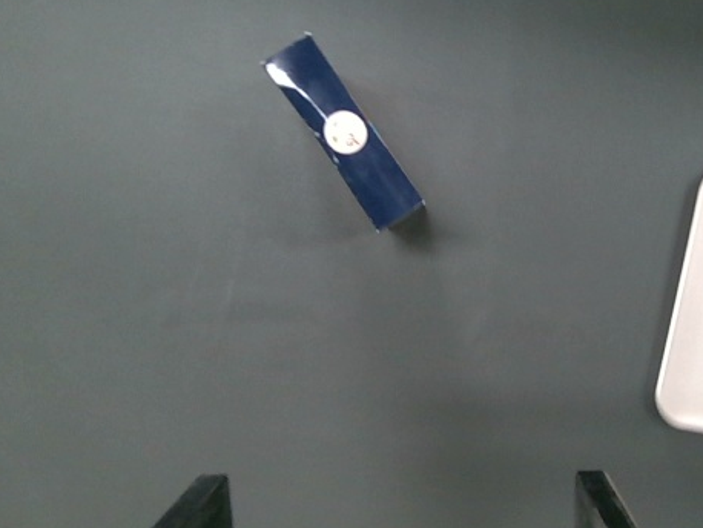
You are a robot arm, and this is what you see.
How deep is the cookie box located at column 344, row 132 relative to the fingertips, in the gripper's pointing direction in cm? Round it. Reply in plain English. Still 32 cm.
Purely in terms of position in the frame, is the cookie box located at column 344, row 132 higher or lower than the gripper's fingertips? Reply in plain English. The cookie box located at column 344, row 132 is higher in the frame.
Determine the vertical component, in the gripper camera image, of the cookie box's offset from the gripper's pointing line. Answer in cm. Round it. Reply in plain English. Around 12 cm up, I think.
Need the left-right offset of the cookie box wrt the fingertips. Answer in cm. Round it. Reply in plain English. 6 cm left.
